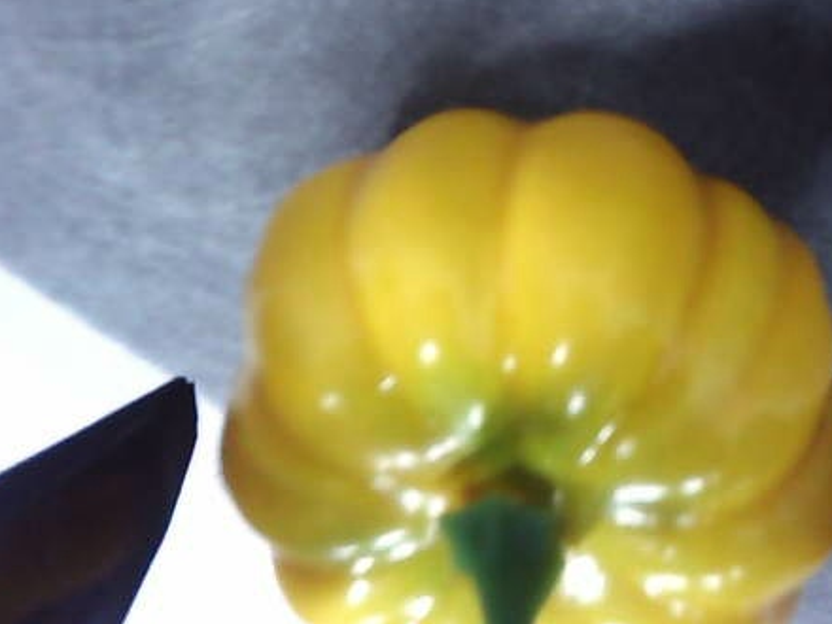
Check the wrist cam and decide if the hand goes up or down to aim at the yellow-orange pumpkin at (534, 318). up
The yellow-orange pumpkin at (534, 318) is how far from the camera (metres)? 0.088 m
